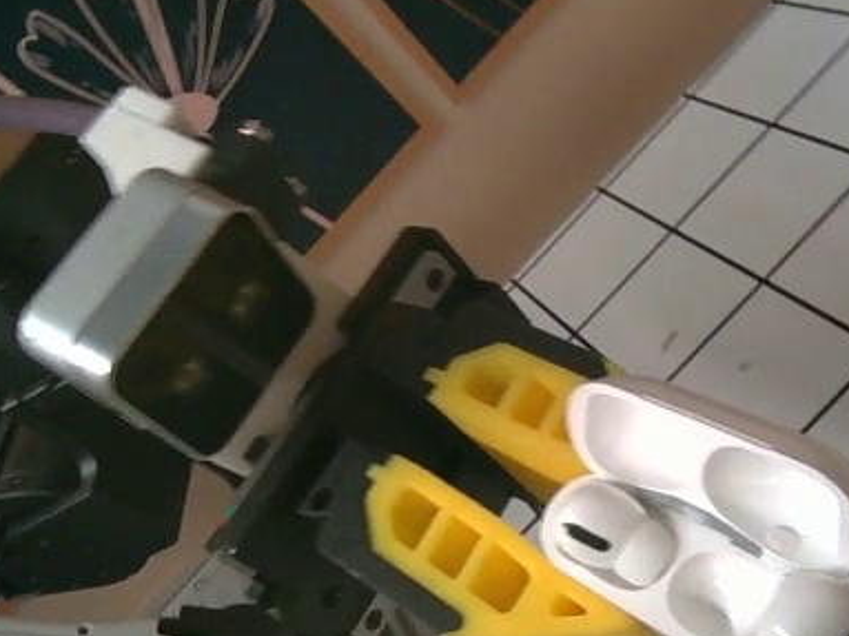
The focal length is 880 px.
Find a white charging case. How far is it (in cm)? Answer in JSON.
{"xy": [776, 493], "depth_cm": 14.0}
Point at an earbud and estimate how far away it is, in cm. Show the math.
Location: (604, 530)
Opposite edges: (566, 498), (660, 576)
Apparent size = sqrt((660 - 566)^2 + (576 - 498)^2) = 122 px
Physical size ≈ 2.2 cm
Distance = focal length * physical size / apparent size = 880 * 2.2 / 122 = 15.9 cm
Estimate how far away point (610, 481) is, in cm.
16.8
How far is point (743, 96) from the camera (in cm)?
64.6
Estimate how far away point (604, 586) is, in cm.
15.9
